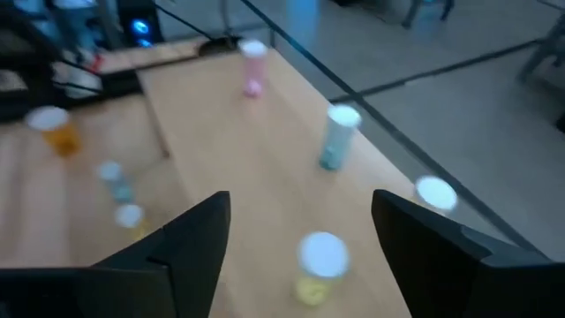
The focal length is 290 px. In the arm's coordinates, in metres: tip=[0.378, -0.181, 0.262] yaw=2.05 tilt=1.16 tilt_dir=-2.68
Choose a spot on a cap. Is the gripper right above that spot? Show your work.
Cap: pixel (128, 212)
Where the gripper would land: (287, 312)
Gap right in the image ~ -0.177 m
Gap up in the image ~ 0.127 m
Image right, in the arm's axes = (cos(yaw), sin(yaw)) = (cos(2.05), sin(2.05)) = (-0.461, 0.887)
Image up, in the arm's axes = (-sin(yaw), cos(yaw)) = (-0.887, -0.461)
Move = gap right * image right + gap up * image up = -0.177 * (-0.461, 0.887) + 0.127 * (-0.887, -0.461) = (-0.031, -0.216) m
Goal = tip + move = (0.378, -0.181) + (-0.031, -0.216) = (0.347, -0.397) m
Length of the move = sqrt((-0.031)**2 + (-0.216)**2) = 0.218 m
Lined up (within 0.02 m)? 0.218 >= 0.02, so no
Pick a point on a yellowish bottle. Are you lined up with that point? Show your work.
Yellowish bottle: pixel (322, 248)
Where the gripper would land: (287, 312)
Gap right in the image ~ 0.016 m
Gap up in the image ~ 0.014 m
Image right, in the arm's axes = (cos(yaw), sin(yaw)) = (cos(2.05), sin(2.05)) = (-0.461, 0.887)
Image up, in the arm's axes = (-sin(yaw), cos(yaw)) = (-0.887, -0.461)
Move = gap right * image right + gap up * image up = 0.016 * (-0.461, 0.887) + 0.014 * (-0.887, -0.461) = (-0.020, 0.008) m
Goal = tip + move = (0.378, -0.181) + (-0.020, 0.008) = (0.358, -0.173) m
Length of the move = sqrt((-0.020)**2 + 0.008**2) = 0.022 m
Lined up (within 0.02 m)? 0.022 >= 0.02, so no
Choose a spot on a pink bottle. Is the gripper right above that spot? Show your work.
Pink bottle: pixel (253, 49)
Where the gripper would land: (287, 312)
Gap right in the image ~ -0.038 m
Gap up in the image ~ 0.239 m
Image right, in the arm's axes = (cos(yaw), sin(yaw)) = (cos(2.05), sin(2.05)) = (-0.461, 0.887)
Image up, in the arm's axes = (-sin(yaw), cos(yaw)) = (-0.887, -0.461)
Move = gap right * image right + gap up * image up = -0.038 * (-0.461, 0.887) + 0.239 * (-0.887, -0.461) = (-0.194, -0.144) m
Goal = tip + move = (0.378, -0.181) + (-0.194, -0.144) = (0.184, -0.325) m
Length of the move = sqrt((-0.194)**2 + (-0.144)**2) = 0.242 m
Lined up (within 0.02 m)? 0.242 >= 0.02, so no
